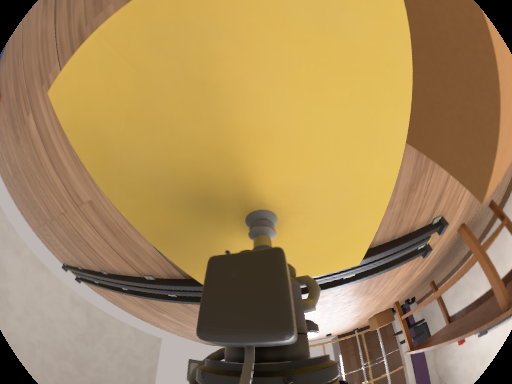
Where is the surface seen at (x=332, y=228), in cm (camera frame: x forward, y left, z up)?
(14.5, -6.9, -3.3)

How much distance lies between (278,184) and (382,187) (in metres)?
0.087

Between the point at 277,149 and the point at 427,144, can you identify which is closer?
the point at 277,149

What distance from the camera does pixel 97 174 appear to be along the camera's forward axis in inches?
3.82

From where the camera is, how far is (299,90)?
0.238 ft

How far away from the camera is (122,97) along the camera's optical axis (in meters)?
0.066

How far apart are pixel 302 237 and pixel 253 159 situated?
91 mm

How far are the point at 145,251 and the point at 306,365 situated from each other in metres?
0.696

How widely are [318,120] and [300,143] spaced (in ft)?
0.054

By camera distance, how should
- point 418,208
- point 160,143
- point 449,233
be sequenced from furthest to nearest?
1. point 449,233
2. point 418,208
3. point 160,143

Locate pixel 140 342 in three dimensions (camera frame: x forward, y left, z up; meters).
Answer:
(2.977, 3.415, -4.450)

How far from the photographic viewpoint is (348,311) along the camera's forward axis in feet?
3.802

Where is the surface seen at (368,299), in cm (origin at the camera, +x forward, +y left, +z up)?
(101.3, -90.1, -86.1)

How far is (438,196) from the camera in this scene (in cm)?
41.8

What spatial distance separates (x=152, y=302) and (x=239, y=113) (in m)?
1.456

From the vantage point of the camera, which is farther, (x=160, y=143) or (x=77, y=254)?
(x=77, y=254)

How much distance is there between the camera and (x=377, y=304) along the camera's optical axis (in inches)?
47.87

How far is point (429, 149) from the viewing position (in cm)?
20.7

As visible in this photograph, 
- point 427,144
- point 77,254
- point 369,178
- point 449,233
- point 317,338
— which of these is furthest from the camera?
point 317,338

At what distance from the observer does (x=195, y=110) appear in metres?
0.077

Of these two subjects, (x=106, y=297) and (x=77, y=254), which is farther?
(x=106, y=297)

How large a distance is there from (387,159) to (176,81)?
13.8 cm

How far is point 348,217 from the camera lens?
136 mm
